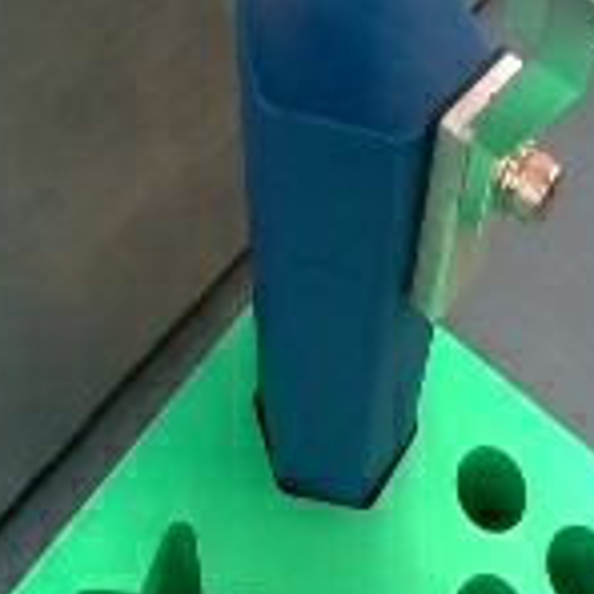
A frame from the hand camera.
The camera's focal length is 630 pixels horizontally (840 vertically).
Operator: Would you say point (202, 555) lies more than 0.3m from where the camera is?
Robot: No.
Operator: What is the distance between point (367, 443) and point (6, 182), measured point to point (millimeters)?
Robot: 159mm.
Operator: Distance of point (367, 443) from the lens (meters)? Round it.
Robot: 0.17m.
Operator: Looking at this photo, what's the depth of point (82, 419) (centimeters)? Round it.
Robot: 26cm.
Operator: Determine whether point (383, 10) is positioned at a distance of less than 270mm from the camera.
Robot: Yes.
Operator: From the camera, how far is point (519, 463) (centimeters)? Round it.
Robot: 20cm.
